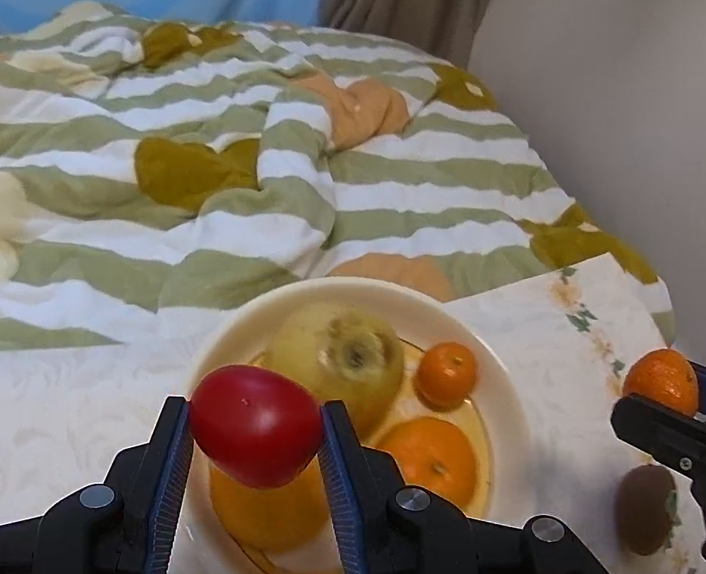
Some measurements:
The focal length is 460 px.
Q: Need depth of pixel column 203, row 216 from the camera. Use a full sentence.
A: Measured from the camera, pixel column 203, row 216 is 522 millimetres away.
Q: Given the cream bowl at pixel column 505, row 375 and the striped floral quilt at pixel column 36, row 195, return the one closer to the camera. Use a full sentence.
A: Comparing the cream bowl at pixel column 505, row 375 and the striped floral quilt at pixel column 36, row 195, the smaller distance from the camera belongs to the cream bowl.
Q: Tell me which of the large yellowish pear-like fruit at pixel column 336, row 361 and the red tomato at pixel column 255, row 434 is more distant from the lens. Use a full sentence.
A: When the large yellowish pear-like fruit at pixel column 336, row 361 and the red tomato at pixel column 255, row 434 are compared by camera distance, the farther is the large yellowish pear-like fruit.
